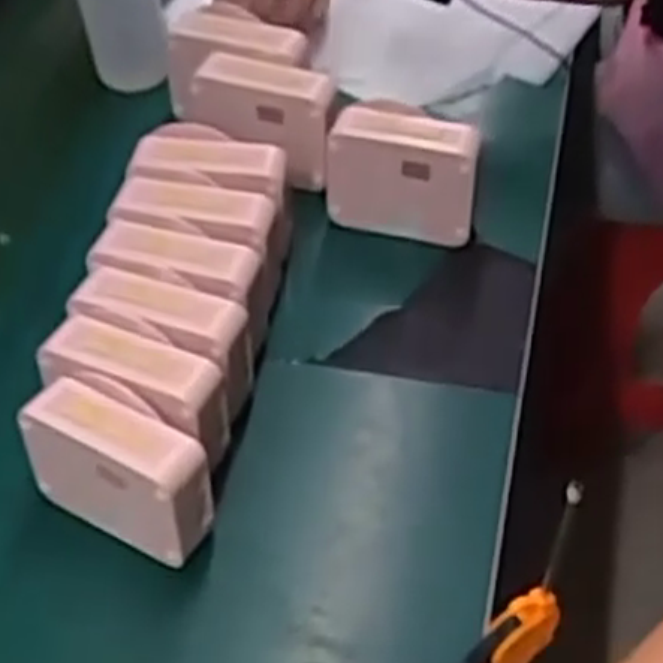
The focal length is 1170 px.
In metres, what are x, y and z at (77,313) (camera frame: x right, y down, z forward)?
(-0.178, -0.012, 0.836)

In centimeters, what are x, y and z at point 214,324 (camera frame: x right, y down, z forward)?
(-8.1, -0.5, 82.6)

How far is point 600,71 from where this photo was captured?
129.5cm

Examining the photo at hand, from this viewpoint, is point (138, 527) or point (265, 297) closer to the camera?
point (138, 527)

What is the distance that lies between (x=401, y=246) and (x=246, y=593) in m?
0.364

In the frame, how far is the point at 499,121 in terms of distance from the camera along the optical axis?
1.133m

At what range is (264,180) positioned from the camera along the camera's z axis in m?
0.930

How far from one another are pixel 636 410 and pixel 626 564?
10.02 inches

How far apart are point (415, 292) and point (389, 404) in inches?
5.02

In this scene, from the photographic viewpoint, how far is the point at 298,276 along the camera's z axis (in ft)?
3.306

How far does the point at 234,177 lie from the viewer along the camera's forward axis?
0.930 meters

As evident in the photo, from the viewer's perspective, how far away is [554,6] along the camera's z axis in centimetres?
114.0

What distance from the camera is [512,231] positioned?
1112 millimetres

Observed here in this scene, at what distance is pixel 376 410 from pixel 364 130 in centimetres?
23.3

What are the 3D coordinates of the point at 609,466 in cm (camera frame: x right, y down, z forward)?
(39.1, 18.8, 161.0)

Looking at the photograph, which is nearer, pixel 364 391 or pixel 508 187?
pixel 364 391

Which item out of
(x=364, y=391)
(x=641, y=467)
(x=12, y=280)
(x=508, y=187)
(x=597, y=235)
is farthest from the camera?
(x=641, y=467)

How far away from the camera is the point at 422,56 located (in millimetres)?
1138

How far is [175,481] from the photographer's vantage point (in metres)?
0.733

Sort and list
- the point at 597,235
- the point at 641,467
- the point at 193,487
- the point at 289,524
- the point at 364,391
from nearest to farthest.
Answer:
the point at 193,487, the point at 289,524, the point at 364,391, the point at 597,235, the point at 641,467

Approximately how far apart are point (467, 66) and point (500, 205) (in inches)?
5.74

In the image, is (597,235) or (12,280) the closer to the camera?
(12,280)

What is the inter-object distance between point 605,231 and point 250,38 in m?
0.607
